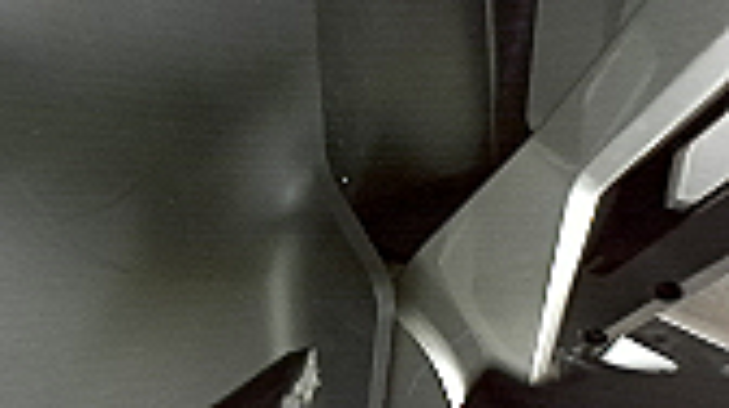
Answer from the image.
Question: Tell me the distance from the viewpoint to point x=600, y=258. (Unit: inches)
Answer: 5.9 inches or so.

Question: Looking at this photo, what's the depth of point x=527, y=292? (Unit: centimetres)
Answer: It's about 15.8 centimetres away.

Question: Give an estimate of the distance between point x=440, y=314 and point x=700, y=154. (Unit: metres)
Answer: Somewhere around 0.164 metres.

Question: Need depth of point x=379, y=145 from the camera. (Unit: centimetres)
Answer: I'd say 25.6 centimetres.

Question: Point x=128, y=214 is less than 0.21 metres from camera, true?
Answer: yes

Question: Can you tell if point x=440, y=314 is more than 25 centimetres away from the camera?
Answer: no

